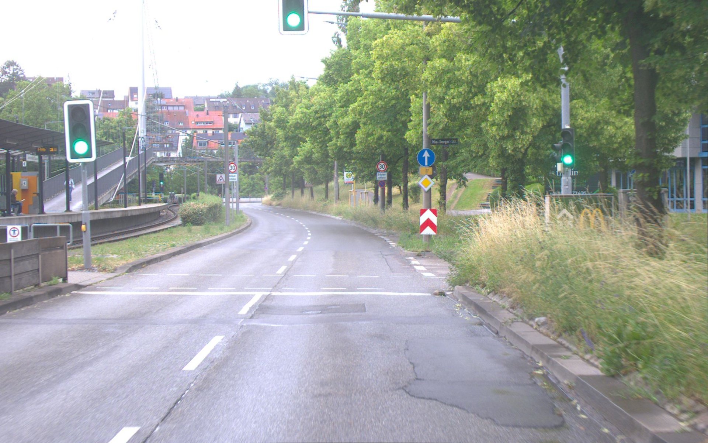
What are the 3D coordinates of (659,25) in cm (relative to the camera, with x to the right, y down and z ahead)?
(352, -218, 1449)

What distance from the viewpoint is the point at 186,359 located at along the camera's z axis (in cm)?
1287

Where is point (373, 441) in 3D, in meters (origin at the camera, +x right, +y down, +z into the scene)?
(0.15, 1.48, 8.40)

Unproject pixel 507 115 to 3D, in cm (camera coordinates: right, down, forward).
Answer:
(441, -285, 3568)

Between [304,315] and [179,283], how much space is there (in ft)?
24.1

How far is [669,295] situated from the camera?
28.4 ft

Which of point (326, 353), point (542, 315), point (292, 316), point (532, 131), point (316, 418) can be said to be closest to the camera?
point (316, 418)

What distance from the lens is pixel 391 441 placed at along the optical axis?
8.44 meters

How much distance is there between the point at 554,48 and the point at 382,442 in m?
9.08

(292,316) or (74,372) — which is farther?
(292,316)

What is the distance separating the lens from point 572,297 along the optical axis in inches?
460

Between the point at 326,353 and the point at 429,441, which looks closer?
the point at 429,441

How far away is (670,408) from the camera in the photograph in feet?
27.7

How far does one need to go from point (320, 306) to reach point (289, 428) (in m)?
11.2

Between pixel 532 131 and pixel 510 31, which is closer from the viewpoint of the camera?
pixel 510 31

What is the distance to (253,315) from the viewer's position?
1818 centimetres

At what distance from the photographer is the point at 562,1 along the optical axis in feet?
48.7

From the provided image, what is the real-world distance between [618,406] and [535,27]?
8812 millimetres

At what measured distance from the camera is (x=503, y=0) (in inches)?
641

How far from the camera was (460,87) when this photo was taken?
3788 centimetres

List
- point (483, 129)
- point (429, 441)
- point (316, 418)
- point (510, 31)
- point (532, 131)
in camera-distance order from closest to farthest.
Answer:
point (429, 441) → point (316, 418) → point (510, 31) → point (532, 131) → point (483, 129)

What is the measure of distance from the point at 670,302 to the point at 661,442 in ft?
4.45

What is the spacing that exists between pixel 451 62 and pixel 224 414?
29.3 metres
